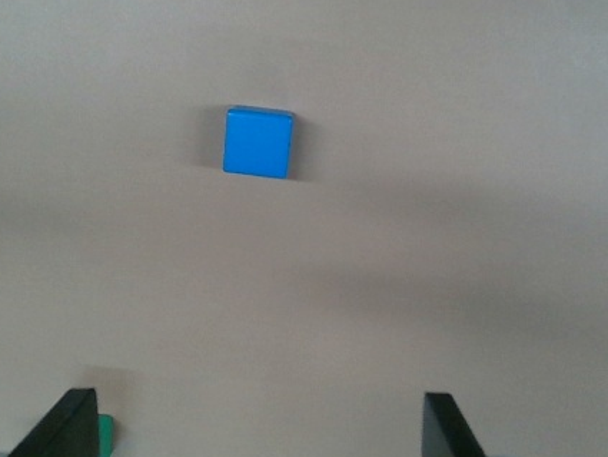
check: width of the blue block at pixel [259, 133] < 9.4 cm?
yes
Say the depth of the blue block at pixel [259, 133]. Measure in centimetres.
42.8 cm
